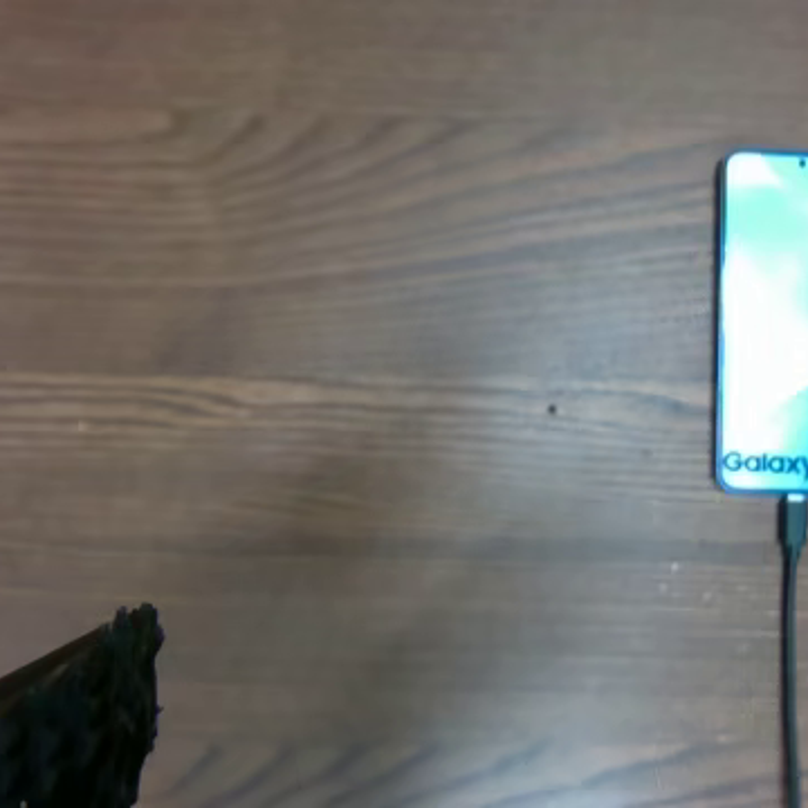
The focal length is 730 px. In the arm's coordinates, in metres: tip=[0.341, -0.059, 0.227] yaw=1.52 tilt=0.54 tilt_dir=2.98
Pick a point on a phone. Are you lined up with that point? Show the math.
Phone: pixel (802, 223)
Where the gripper would land: (475, 521)
Gap right in the image ≈ 0.146 m
Gap up in the image ≈ 0.136 m
Image right, in the arm's axes = (cos(yaw), sin(yaw)) = (cos(1.52), sin(1.52)) = (0.051, 0.999)
Image up, in the arm's axes = (-sin(yaw), cos(yaw)) = (-0.999, 0.051)
Move = gap right × image right + gap up × image up = 0.146 × (0.051, 0.999) + 0.136 × (-0.999, 0.051) = (-0.128, 0.153) m
Target = tip + move = (0.341, -0.059) + (-0.128, 0.153) = (0.213, 0.094) m
Distance to move = √((-0.128)² + 0.153²) = 0.199 m
Lined up (within 0.02 m)? 0.199 ≥ 0.02, so no
